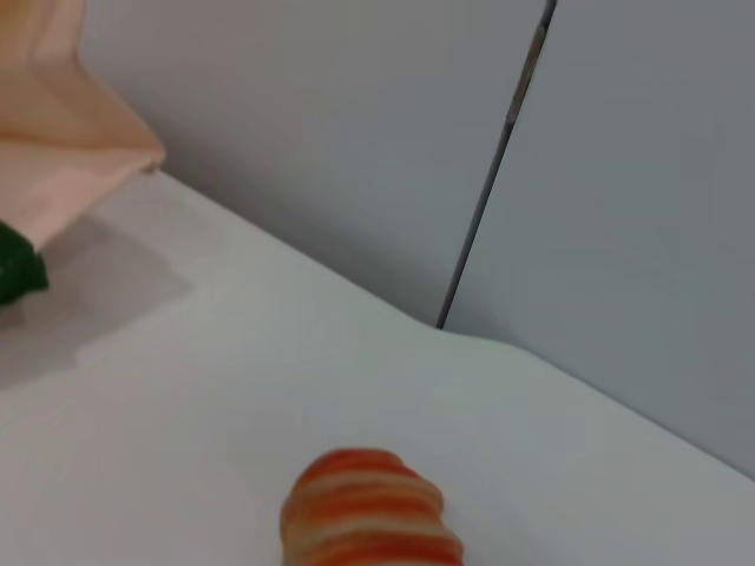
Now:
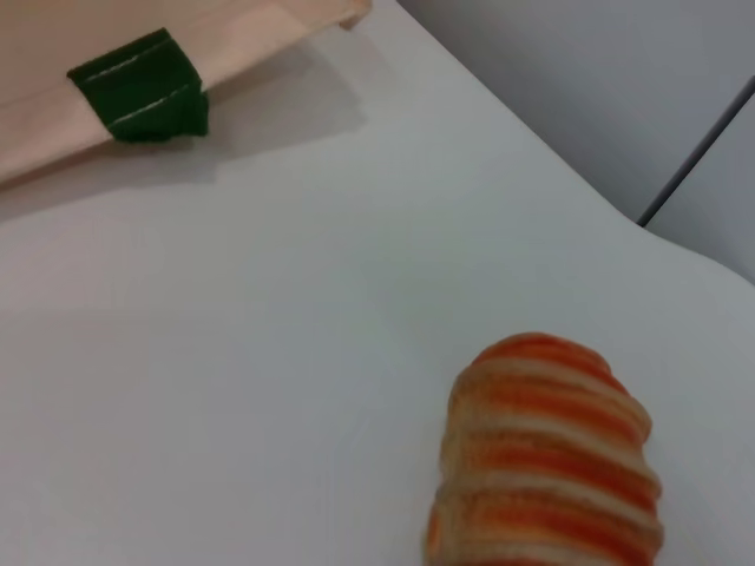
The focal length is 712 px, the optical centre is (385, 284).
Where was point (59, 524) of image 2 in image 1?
out of view
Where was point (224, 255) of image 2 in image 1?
[76, 446]
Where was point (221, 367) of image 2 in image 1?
[91, 543]
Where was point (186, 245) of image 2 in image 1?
[40, 446]
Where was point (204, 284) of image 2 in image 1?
[62, 476]
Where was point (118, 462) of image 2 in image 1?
out of view
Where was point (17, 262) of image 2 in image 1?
out of view
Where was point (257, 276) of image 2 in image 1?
[110, 457]
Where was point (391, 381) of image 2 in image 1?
[245, 515]
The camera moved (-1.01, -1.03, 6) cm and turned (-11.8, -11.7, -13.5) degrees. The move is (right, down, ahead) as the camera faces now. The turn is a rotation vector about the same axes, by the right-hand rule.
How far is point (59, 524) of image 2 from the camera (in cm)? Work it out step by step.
Match in image 1: out of view, so can't triangulate
Estimated depth: about 19.1 cm
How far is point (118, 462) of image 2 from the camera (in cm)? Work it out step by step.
Match in image 1: out of view, so can't triangulate
Estimated depth: about 20.3 cm
